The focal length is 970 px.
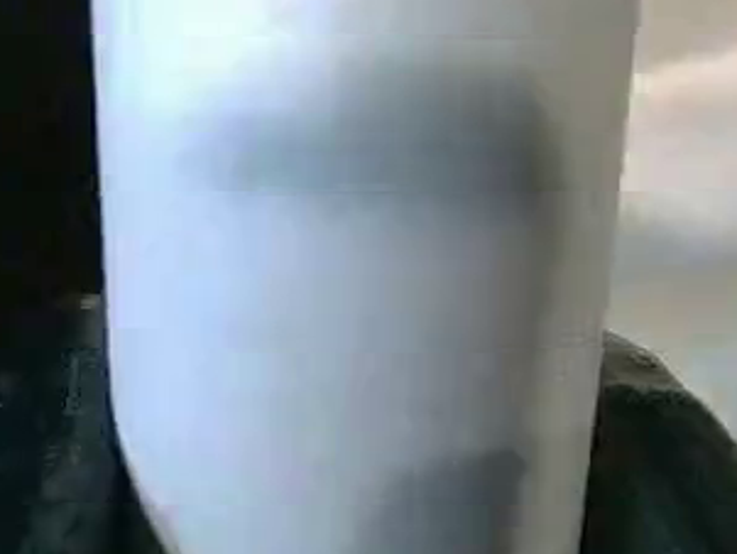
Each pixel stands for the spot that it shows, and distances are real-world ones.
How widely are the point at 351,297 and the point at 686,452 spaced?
3.3 centimetres

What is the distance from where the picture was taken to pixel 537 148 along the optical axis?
6.4 centimetres

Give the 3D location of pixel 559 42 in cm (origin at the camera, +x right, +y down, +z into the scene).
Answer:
(1.2, -1.5, 6.4)

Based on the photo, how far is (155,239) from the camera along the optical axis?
0.220 feet

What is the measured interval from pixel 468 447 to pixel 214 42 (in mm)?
32

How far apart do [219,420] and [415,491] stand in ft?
0.047

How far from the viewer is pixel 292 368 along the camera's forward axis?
0.214 ft

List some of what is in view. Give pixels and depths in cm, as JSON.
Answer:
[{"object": "tube", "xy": [366, 175], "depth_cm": 6.2}]

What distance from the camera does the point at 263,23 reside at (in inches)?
2.36

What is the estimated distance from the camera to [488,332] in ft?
0.218

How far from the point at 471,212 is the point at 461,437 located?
0.052 ft

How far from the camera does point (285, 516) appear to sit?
0.068 meters

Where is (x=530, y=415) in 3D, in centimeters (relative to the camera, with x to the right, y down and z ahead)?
(1.1, 1.0, 7.0)

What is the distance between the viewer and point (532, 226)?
0.215 feet

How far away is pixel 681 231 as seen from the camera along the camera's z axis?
0.289 m
